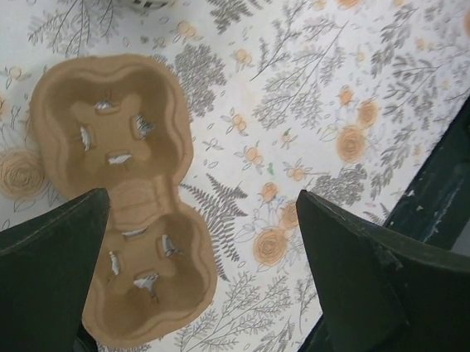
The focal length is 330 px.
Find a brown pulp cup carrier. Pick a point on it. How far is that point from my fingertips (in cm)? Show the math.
Where the fingertips would meet: pixel (202, 198), depth ≈ 14.9 cm
Brown pulp cup carrier: pixel (93, 105), depth ≈ 26.0 cm
Ahead = object depth - fingertip depth = 26.0 - 14.9 = 11.1 cm
Right of the fingertips ≈ -8.9 cm
Down from the fingertips ≈ -6.1 cm
Distance = √(ahead² + right² + down²) = √(11.1² + (-8.9)² + (-6.1)²) = 15.5 cm
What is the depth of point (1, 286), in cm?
7.3
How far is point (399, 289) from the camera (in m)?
0.072
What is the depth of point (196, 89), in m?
0.292
